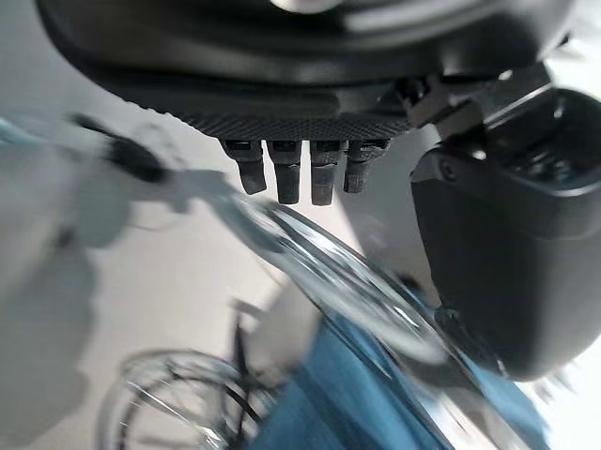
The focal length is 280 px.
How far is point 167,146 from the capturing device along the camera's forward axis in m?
0.594

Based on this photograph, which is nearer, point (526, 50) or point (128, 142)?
point (526, 50)

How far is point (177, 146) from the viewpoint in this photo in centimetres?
60.1

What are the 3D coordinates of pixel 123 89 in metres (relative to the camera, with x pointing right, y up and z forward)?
(-0.036, 0.027, 0.054)

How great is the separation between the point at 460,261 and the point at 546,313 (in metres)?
0.021

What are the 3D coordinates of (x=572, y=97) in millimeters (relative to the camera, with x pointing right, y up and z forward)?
(40, 21, 44)

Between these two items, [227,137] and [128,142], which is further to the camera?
[128,142]

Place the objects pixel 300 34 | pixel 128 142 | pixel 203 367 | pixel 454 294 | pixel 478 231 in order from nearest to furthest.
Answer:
pixel 300 34, pixel 478 231, pixel 454 294, pixel 128 142, pixel 203 367

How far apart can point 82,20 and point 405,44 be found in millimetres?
50

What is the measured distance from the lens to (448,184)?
0.063m

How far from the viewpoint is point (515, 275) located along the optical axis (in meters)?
0.060

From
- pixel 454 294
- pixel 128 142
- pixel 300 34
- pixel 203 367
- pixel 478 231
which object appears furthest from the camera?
pixel 203 367

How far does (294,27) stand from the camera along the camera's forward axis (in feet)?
0.136

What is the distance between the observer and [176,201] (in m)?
0.644

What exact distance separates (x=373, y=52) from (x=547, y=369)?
9.0 cm

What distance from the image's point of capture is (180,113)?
6.3 cm

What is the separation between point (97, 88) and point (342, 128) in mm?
650

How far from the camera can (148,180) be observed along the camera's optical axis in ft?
1.993

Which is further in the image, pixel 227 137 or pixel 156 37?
pixel 227 137

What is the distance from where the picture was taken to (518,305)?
0.064 metres

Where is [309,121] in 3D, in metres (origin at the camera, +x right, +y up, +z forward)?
(-0.001, 0.026, 0.066)

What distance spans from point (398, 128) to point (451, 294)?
2.10 inches

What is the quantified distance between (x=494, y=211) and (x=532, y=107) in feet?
0.061
